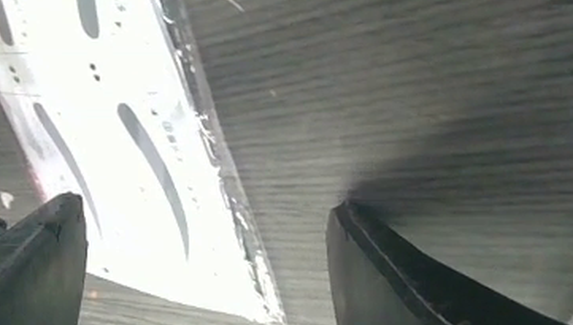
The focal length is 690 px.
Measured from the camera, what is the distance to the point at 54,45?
17.5 centimetres

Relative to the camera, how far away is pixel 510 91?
116mm

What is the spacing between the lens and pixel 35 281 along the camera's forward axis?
0.105 metres

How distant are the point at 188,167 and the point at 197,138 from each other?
1.1 centimetres

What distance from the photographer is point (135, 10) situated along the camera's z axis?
15.2 cm

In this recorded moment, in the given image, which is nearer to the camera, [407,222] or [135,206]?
[407,222]

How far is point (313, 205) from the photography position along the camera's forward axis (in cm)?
15.6

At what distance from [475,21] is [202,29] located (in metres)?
0.058

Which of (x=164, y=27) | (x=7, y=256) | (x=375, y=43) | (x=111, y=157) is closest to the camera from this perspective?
(x=7, y=256)

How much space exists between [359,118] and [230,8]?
0.111 feet

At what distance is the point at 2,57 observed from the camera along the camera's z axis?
191 millimetres

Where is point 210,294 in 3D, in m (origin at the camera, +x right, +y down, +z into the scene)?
(-0.023, 0.038, 0.199)

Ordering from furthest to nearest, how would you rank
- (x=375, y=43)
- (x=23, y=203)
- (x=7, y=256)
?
(x=23, y=203) → (x=375, y=43) → (x=7, y=256)

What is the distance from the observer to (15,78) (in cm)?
19.4

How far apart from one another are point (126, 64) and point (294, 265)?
6.4cm

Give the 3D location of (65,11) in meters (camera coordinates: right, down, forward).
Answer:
(-0.055, -0.038, 0.165)

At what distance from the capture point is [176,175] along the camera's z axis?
0.176 metres

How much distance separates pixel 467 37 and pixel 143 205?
11.0 cm

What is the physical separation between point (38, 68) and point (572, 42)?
136mm

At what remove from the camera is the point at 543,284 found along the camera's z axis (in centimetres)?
13.4

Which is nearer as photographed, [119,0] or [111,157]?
[119,0]

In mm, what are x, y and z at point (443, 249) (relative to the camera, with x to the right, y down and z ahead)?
(31, 17, 143)

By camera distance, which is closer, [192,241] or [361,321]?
[361,321]
